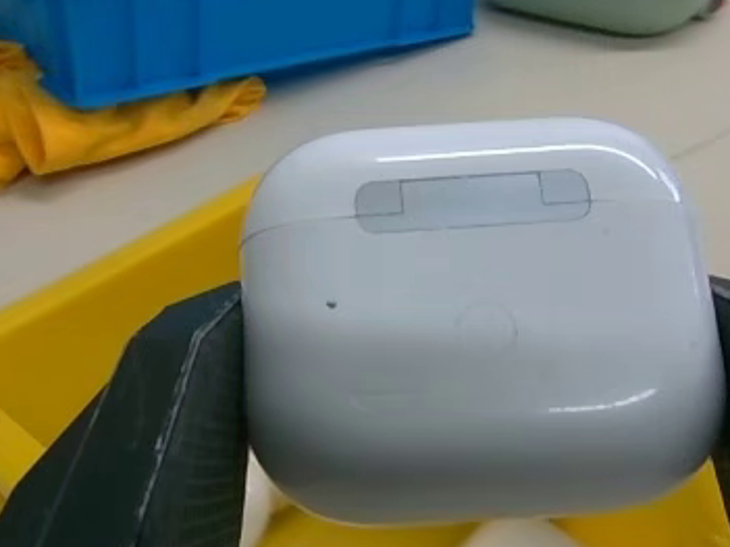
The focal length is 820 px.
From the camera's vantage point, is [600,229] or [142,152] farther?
[142,152]

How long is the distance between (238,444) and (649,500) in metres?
0.044

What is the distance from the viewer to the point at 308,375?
0.282 ft

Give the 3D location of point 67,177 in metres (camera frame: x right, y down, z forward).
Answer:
(-0.166, -0.053, 0.459)

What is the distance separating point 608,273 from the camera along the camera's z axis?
0.088 metres

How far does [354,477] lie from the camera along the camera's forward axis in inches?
3.37

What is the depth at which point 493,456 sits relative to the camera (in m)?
0.084

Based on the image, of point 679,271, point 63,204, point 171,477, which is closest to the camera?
point 171,477

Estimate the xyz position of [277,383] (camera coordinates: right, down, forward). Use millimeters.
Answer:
(-9, 12, 87)

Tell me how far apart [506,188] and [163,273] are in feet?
0.585

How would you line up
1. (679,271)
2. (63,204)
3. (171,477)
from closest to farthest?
(171,477)
(679,271)
(63,204)

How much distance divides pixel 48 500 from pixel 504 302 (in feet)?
0.154

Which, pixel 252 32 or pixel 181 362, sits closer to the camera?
pixel 181 362

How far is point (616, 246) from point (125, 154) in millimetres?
431

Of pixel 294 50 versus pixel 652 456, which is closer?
pixel 652 456

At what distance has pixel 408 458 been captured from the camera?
8.4 cm

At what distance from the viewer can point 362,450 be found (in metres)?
0.085

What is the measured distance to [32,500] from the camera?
0.211 ft

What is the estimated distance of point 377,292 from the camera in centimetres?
8.8

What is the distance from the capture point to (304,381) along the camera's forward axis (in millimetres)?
86

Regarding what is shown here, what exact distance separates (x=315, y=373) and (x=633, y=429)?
0.107 ft

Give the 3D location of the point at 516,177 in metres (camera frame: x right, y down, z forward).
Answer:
(0.017, -0.011, 0.093)
